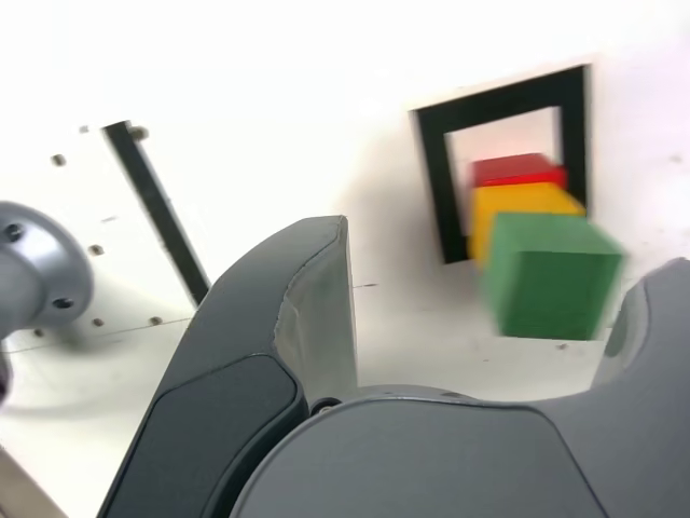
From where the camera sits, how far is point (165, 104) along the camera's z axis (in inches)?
10.06

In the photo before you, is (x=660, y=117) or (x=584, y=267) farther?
(x=660, y=117)

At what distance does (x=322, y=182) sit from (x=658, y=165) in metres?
0.204

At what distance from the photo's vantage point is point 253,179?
27.4 centimetres

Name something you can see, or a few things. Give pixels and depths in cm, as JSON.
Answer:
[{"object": "red cube", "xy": [519, 168], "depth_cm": 23.1}, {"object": "yellow cube", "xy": [515, 205], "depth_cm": 19.9}, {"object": "green cube", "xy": [548, 274], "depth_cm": 16.1}]

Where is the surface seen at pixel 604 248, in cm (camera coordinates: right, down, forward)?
(9.8, -0.4, 15.6)

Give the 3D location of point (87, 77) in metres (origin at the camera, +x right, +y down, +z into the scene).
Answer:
(-0.153, -0.110, 0.252)

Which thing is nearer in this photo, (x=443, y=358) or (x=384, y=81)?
(x=384, y=81)

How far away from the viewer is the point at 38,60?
24.9cm

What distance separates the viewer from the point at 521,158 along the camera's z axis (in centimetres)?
24.9

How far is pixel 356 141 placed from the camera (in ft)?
0.846

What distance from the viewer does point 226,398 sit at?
6.8cm

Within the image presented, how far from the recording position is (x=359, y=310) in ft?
1.038

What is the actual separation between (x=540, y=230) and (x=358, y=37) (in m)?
0.145

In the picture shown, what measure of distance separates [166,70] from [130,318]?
19.5cm

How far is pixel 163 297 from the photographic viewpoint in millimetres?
325

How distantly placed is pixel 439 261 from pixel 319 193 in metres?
0.095

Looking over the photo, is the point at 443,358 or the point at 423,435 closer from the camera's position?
the point at 423,435
